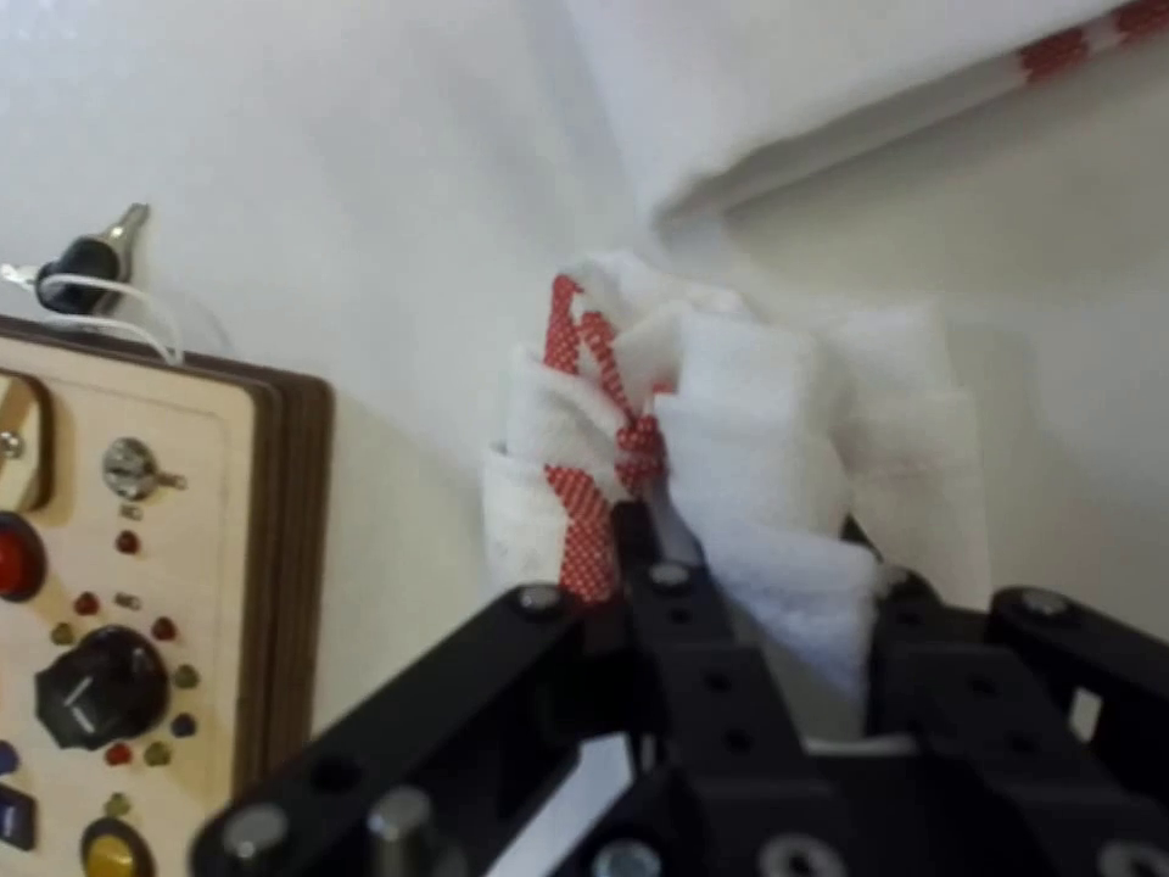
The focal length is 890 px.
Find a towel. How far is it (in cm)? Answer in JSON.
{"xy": [775, 428], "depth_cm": 13.7}
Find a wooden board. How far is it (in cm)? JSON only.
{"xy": [233, 422], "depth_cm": 19.3}
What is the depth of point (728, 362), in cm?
14.3
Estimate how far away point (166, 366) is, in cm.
20.0
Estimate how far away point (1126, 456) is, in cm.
15.7
